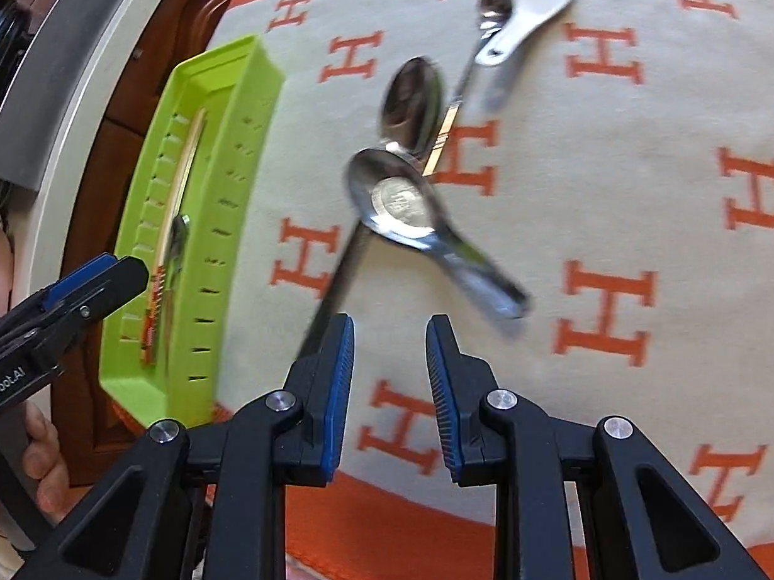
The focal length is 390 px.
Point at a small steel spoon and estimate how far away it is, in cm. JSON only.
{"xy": [396, 203], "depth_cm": 21.1}
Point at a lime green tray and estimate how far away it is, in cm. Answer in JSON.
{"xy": [201, 286], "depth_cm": 23.3}
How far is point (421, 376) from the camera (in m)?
0.189
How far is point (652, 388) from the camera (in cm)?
13.9
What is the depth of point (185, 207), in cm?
30.3
